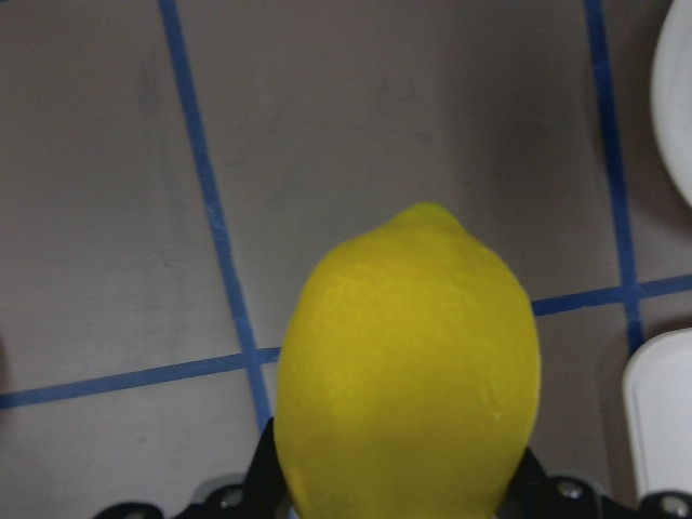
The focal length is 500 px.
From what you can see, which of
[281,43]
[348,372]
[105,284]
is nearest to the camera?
[348,372]

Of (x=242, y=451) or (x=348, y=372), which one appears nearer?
(x=348, y=372)

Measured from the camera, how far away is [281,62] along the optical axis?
288mm

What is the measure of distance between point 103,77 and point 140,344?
161 millimetres

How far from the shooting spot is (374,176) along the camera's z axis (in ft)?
0.97

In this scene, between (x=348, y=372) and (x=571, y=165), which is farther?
(x=571, y=165)

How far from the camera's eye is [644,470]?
1.047 feet

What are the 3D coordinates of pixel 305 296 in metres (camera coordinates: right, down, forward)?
(-0.011, 0.009, 0.125)

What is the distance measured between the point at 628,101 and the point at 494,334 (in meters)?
0.25

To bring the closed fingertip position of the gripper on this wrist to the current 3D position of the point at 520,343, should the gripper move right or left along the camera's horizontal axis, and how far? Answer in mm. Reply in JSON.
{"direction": "right", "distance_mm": 26}

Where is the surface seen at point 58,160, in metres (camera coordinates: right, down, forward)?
(-0.172, -0.059, 0.298)

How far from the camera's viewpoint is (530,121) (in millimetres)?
291

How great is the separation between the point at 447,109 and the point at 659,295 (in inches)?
6.76

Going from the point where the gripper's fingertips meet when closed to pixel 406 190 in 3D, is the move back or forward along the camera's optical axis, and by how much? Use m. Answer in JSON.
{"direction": "forward", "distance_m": 0.138}

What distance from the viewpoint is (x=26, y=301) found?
0.31m

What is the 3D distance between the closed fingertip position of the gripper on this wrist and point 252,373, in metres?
0.17

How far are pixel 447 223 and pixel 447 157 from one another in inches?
6.99

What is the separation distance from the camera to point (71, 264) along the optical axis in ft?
1.01

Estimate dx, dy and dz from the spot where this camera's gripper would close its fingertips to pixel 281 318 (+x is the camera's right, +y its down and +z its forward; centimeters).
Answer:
(-5.3, -2.1, 15.1)

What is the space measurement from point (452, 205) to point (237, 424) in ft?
0.63

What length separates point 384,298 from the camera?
109 mm

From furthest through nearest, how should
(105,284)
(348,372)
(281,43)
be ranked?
(105,284) → (281,43) → (348,372)

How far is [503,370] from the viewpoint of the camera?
0.10m

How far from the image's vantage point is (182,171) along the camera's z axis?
298mm

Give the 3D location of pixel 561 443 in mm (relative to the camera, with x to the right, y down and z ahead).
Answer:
(136, 118, 320)

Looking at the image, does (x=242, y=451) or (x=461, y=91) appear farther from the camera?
(x=242, y=451)

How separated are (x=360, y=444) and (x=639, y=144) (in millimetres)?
272
